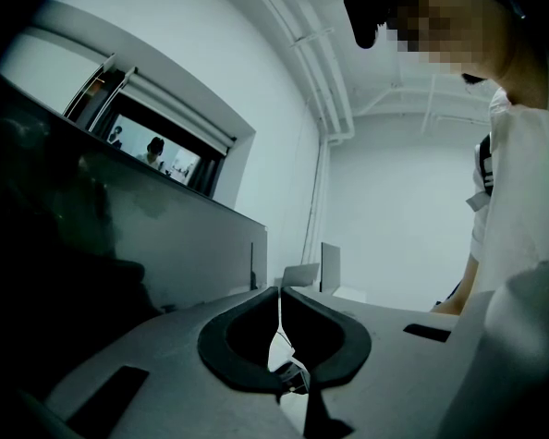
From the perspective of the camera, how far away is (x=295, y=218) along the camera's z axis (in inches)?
49.65

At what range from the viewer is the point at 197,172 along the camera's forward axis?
898 millimetres

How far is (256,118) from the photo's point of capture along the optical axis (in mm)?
742

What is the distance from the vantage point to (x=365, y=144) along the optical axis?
170.2 centimetres

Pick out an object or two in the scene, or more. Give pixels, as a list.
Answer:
- long high window [153, 148]

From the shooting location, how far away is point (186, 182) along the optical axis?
2.908 feet

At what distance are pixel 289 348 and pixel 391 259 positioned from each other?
59.45 inches

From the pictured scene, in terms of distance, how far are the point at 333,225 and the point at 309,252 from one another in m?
0.523

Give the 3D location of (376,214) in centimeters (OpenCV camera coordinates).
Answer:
(123.8, -5.6, 147.0)

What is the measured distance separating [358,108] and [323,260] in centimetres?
209.7

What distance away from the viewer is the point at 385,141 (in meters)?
1.546

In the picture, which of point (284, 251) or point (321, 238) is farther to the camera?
point (321, 238)

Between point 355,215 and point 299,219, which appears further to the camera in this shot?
point 355,215

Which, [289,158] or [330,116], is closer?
[289,158]

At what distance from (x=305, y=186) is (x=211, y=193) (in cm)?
94.5

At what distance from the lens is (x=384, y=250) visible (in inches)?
52.74

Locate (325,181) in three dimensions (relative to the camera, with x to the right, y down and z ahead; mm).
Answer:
(664, -493, 1712)

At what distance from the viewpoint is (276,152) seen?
0.941 meters
